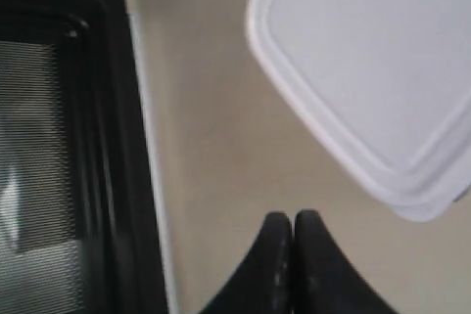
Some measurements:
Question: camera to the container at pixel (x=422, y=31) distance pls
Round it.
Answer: Estimated at 7 inches.

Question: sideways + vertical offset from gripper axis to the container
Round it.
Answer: The offset is 2 inches right and 2 inches up.

